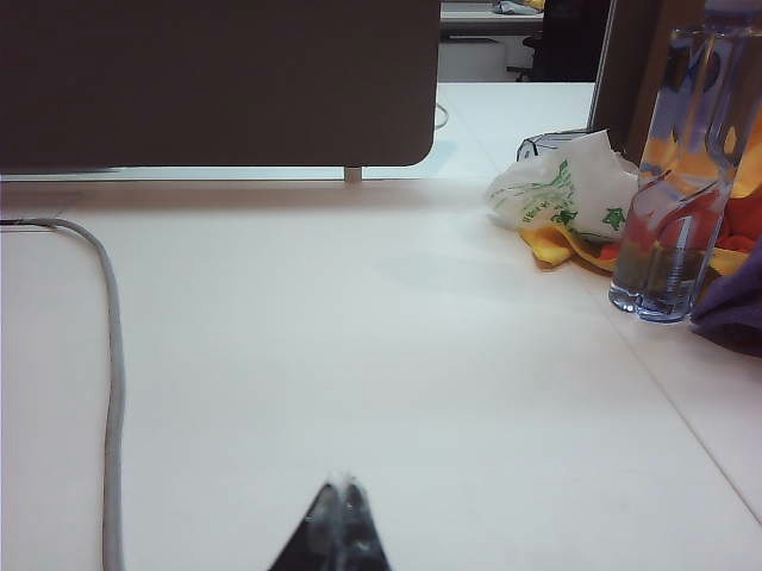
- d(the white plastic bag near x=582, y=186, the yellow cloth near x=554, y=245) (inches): 2.5
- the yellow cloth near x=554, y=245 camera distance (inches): 20.7
